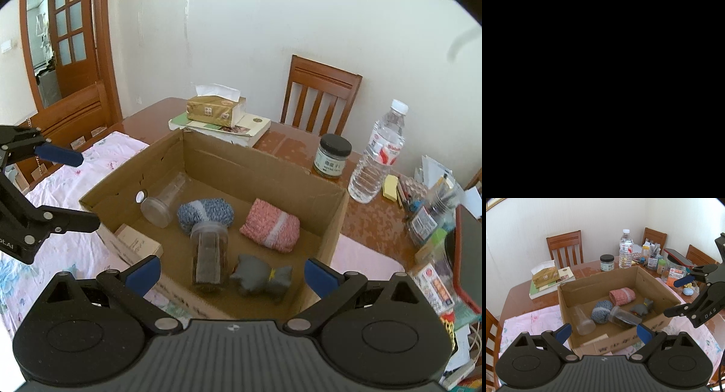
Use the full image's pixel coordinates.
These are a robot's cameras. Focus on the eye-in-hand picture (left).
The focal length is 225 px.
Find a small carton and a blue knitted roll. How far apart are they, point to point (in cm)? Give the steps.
Small carton: pixel (137, 241), depth ≈ 29.5 cm
Blue knitted roll: pixel (206, 211), depth ≈ 32.3 cm
Offset across the image ≈ 10.6 cm
Depth offset = 32.3 − 29.5 = 2.8 cm
Straight-line distance = √(offset across the image² + depth offset²) = √(10.6² + 2.8²) = 11.0 cm
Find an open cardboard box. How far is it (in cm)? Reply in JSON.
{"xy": [265, 172], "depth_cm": 33.3}
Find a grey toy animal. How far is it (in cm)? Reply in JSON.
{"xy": [261, 279], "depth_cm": 25.6}
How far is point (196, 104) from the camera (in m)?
0.523
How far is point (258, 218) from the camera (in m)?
0.327
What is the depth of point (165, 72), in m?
1.460
